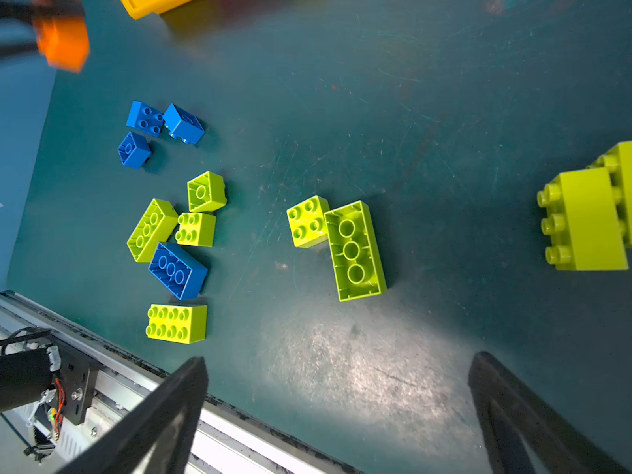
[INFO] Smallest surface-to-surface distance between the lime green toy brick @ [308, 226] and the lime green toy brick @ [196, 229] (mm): 100
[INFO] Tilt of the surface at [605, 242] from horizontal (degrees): 2
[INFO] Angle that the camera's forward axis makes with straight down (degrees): 28
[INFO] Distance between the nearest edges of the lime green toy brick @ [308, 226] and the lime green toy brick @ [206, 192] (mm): 88
